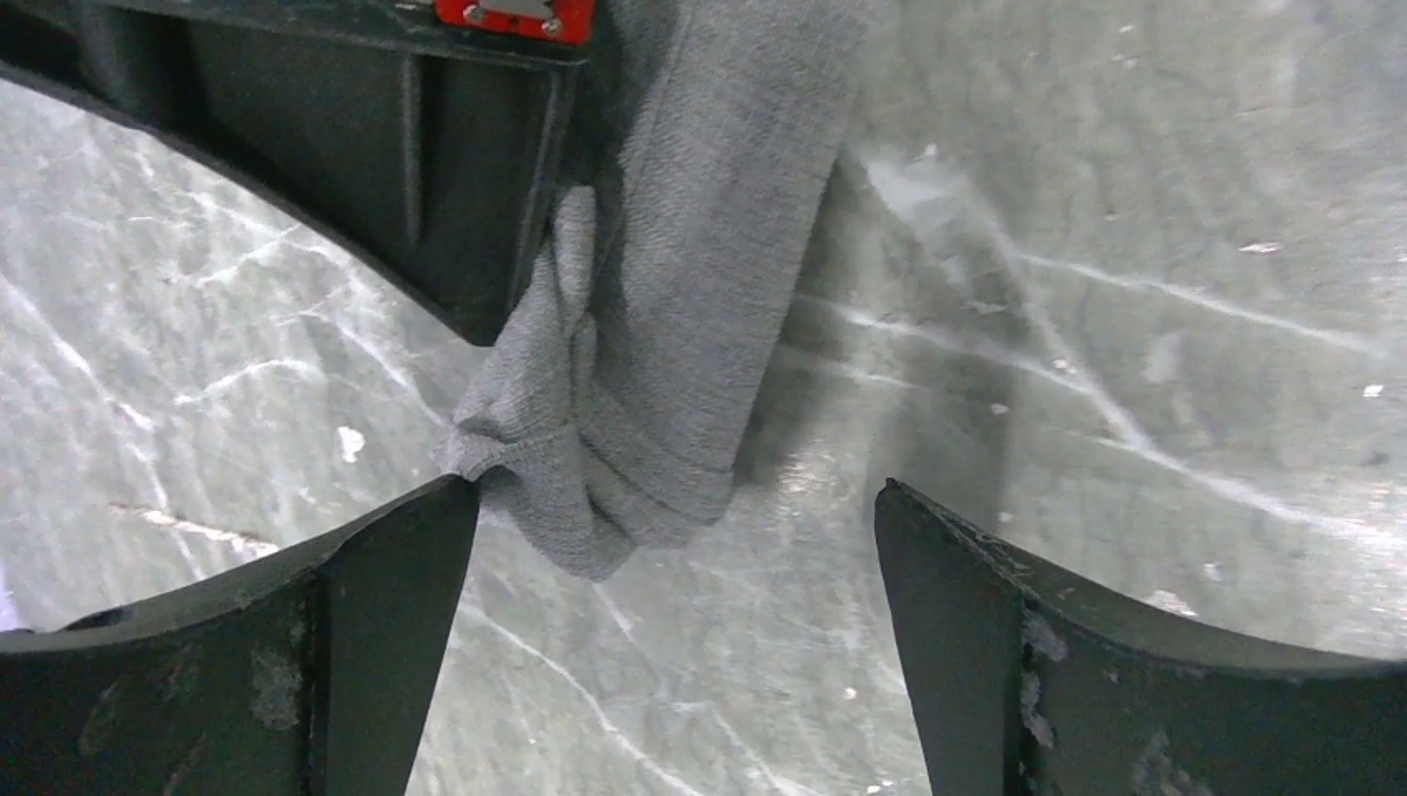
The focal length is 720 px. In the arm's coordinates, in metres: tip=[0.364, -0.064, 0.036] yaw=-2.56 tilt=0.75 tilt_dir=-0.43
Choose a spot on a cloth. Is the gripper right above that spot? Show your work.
Cloth: pixel (603, 410)
Spot straight below the gripper: (695, 470)
Offset right in the image ≈ -0.021 m
Offset up in the image ≈ 0.012 m
Image right, in the arm's axes = (cos(yaw), sin(yaw)) = (cos(-2.56), sin(-2.56)) = (-0.836, -0.549)
Image up, in the arm's axes = (-sin(yaw), cos(yaw)) = (0.549, -0.836)
Move = offset right * image right + offset up * image up = -0.021 * (-0.836, -0.549) + 0.012 * (0.549, -0.836) = (0.024, 0.001) m
Goal = tip + move = (0.364, -0.064) + (0.024, 0.001) = (0.388, -0.063) m
Distance to move = sqrt(0.024^2 + 0.001^2) = 0.024 m
Lined up (within 0.02 m)? 0.024 >= 0.02, so no
